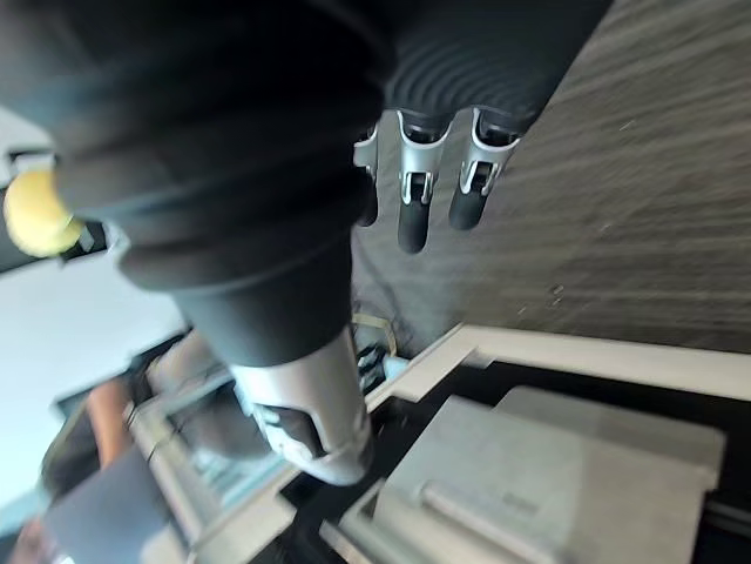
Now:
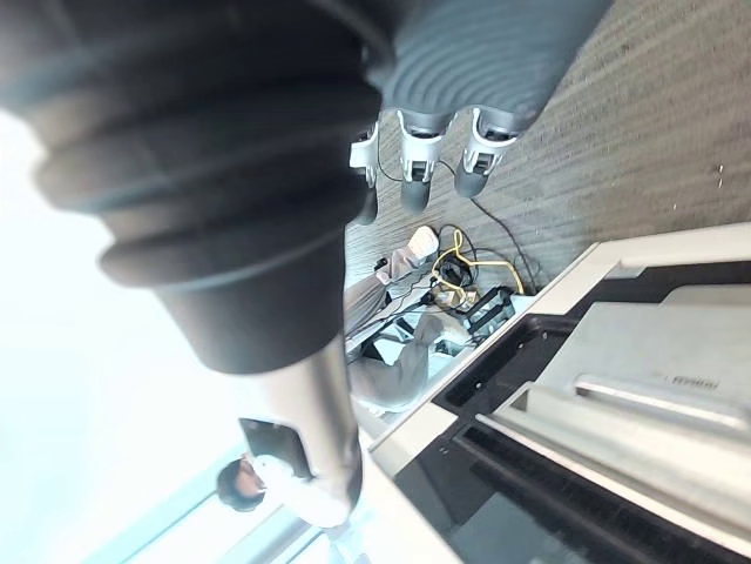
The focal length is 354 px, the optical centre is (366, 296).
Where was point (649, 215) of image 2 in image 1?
[502, 312]
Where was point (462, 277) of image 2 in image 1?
hidden
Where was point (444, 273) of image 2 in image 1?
hidden
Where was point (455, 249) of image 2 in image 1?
hidden
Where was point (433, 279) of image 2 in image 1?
hidden
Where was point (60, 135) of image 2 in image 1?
on the gripper
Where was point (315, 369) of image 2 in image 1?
on the gripper
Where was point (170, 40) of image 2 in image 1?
on the gripper
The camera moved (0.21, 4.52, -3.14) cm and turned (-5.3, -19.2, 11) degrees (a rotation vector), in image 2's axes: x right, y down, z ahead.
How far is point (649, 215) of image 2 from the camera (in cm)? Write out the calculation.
Same point in image 1: (502, 312)
Lens distortion: small
Without the rotation = (502, 312) rotated by (5.3, 19.2, -11) degrees = (663, 234)
Shift in y = 234 - 215 = 19 px
Pixels from centre = 234 - 296 = -62 px
Depth = (focal length * move down - pixels from centre * move ahead) / shift = (354 * 4.52 - (-62) * (-3.14)) / 19 = (1600.08 - 194.68) / 19 = 1405.4 / 19 = 74.0 cm
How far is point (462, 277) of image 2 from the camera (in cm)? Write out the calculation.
Same point in image 1: hidden, so can't triangulate
Depth ≈ 140.8 cm
